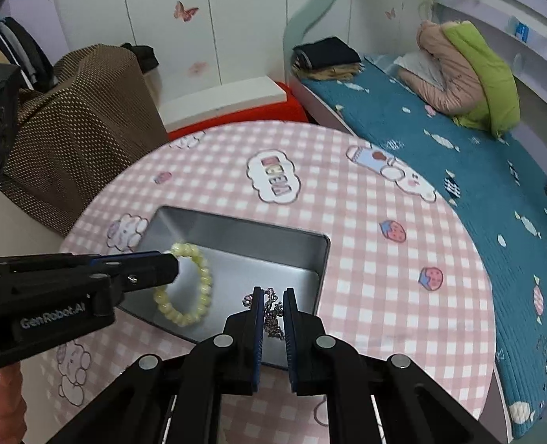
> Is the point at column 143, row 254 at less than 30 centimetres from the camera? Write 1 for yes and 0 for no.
1
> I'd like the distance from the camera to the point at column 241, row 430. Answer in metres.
About 0.141 metres.
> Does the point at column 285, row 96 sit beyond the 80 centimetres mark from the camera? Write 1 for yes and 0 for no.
1
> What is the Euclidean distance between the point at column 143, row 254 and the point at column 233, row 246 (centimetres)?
About 9.7 centimetres.
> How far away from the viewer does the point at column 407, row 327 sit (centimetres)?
About 18.1 centimetres.
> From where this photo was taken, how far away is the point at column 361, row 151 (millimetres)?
About 314 millimetres.
